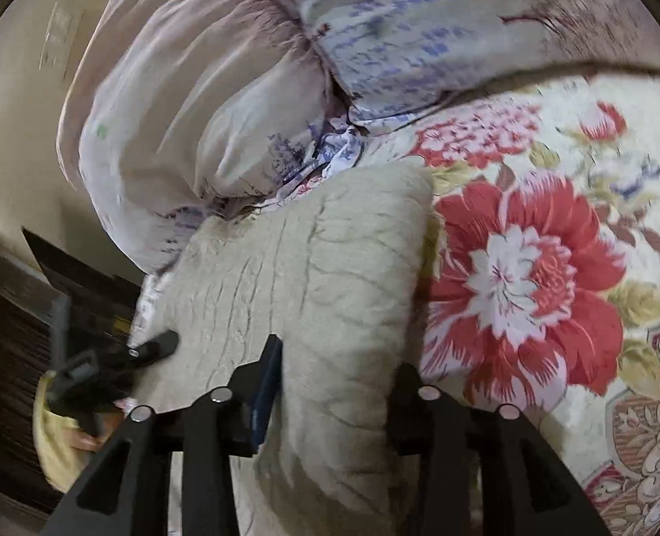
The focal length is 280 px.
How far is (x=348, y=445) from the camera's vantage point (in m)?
0.074

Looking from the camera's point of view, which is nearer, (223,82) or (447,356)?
(447,356)

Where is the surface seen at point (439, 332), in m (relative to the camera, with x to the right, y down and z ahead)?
(0.049, 0.029, 0.116)

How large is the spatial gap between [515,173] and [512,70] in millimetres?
98

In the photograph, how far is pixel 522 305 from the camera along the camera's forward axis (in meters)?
0.099

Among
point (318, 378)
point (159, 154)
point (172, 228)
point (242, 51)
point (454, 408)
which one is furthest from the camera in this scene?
point (172, 228)

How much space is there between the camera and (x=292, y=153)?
9.34 inches

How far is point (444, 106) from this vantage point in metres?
0.181

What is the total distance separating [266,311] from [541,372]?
0.427 ft

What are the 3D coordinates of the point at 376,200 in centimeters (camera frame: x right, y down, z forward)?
(2.1, -3.1, 12.2)

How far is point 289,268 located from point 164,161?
220 mm

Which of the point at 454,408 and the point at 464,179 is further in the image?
the point at 464,179

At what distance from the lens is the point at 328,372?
91 mm

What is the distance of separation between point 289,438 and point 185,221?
0.346 metres

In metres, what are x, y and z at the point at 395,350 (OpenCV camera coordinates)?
(0.023, 0.028, 0.092)

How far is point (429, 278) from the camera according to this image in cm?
13.1

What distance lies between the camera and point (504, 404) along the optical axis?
0.067 meters

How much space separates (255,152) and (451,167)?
167mm

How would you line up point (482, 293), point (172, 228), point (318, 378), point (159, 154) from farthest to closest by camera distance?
point (172, 228), point (159, 154), point (482, 293), point (318, 378)

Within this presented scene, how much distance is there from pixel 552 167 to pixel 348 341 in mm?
143

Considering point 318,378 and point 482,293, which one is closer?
point 318,378

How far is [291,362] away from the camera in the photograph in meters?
0.103

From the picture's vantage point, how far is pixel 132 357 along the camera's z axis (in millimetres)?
172
